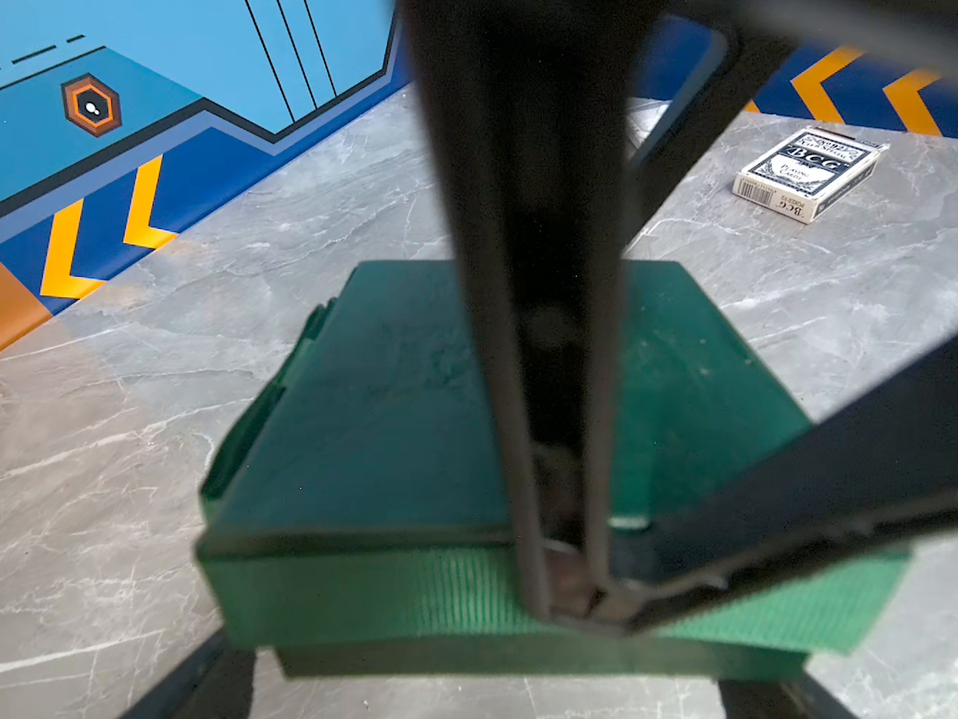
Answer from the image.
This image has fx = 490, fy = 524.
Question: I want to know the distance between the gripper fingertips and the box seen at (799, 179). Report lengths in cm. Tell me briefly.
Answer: Approximately 41.5 centimeters.

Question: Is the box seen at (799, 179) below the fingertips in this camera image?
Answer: No.

